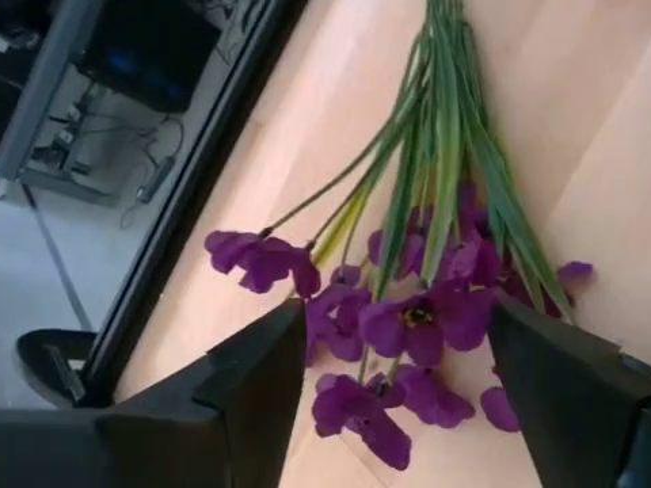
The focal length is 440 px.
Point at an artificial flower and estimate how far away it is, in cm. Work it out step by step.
Pixel: (442, 408)
Opposite edges: (397, 370), (459, 423)
Apparent size = √((459 - 397)² + (423 - 370)²) = 82 px
True size ≈ 2.8 cm
Depth = focal length × true size / apparent size = 440 × 2.8 / 82 = 15.0 cm
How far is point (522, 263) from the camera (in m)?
0.148
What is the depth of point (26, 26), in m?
1.968
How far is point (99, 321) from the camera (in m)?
2.229
